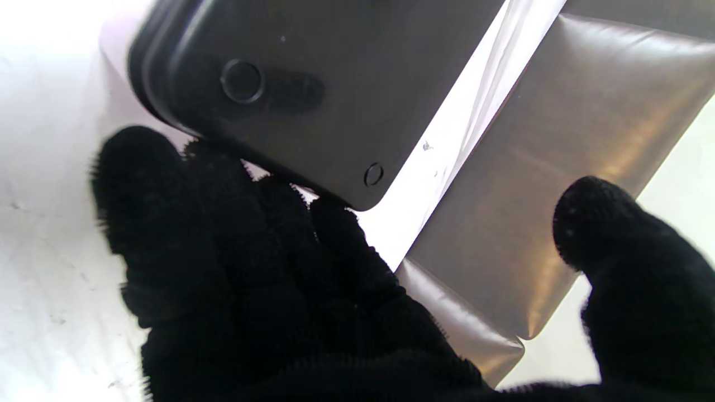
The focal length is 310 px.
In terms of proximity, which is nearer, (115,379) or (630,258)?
(630,258)

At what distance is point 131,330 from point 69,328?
0.034m

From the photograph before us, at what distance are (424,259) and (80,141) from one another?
1.218 feet

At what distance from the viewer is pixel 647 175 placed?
0.312m

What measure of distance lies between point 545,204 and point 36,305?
429 mm

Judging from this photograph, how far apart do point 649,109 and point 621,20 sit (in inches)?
4.83

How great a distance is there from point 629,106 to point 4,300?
1.734 feet

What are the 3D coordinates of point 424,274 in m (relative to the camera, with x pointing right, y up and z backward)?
(0.091, -0.098, -0.409)

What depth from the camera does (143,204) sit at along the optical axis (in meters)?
0.060

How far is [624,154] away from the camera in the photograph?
1.061 ft

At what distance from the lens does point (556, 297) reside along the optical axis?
1.048 feet

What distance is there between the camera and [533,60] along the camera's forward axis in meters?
0.413

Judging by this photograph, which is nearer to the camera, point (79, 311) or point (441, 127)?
point (79, 311)

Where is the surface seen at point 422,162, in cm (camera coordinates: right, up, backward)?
(7.9, 4.7, -36.1)

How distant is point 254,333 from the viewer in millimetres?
62

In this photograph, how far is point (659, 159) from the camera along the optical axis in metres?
0.312

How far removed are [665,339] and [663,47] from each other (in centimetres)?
44.2

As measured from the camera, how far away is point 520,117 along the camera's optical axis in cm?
39.8

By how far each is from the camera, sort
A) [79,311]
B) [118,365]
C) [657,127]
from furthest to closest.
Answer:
1. [657,127]
2. [118,365]
3. [79,311]

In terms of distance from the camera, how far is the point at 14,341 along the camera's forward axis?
0.149 metres

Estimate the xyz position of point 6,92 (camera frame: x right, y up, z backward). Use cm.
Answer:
(-12.8, 4.0, -10.9)

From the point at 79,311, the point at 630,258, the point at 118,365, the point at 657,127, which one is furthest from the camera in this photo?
the point at 657,127
